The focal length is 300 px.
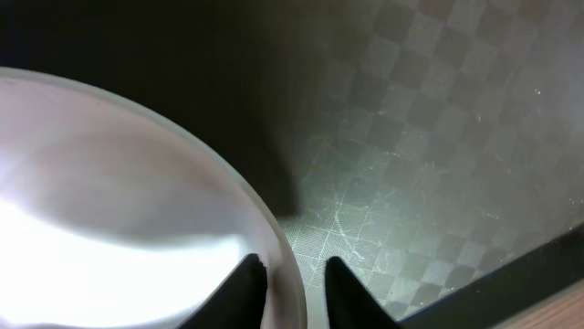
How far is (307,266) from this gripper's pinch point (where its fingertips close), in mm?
31

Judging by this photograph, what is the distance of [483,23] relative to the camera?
109 mm

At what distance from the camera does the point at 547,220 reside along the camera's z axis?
0.448ft

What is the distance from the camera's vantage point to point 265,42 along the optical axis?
10.0 cm

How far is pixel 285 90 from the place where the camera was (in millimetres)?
105

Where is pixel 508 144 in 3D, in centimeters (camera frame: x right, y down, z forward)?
(9.0, -0.8, 12.3)

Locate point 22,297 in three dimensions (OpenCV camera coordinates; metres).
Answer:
(-0.096, 0.046, 0.103)

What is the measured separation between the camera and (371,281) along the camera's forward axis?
131mm

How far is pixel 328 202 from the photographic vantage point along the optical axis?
0.390 feet

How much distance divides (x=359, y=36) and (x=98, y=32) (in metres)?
0.086

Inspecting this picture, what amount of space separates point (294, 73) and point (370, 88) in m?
0.029

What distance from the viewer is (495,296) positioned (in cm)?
13.6

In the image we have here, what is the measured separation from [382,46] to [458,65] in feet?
0.103

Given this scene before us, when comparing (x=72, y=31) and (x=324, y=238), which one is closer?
(x=72, y=31)

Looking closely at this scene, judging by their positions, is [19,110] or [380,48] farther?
[380,48]

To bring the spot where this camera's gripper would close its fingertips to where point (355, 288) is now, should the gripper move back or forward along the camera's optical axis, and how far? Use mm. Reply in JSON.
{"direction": "back", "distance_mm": 25}

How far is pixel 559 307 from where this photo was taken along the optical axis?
5.78 inches

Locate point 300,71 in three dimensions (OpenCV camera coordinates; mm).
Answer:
(2, -33, 104)

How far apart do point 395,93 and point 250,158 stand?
59mm

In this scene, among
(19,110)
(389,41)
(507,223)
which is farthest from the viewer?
(507,223)

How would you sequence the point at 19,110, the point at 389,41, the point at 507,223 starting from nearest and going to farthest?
the point at 19,110 → the point at 389,41 → the point at 507,223

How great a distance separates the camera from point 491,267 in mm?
139

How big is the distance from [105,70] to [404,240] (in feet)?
0.429

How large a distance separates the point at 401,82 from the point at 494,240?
0.087 meters

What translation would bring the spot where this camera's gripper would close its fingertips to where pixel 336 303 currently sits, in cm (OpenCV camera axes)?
(1.1, 0.1, -2.2)

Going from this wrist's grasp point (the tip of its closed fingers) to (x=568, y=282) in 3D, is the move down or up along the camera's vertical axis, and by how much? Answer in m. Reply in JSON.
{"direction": "down", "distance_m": 0.020}

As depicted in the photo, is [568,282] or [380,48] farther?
[568,282]
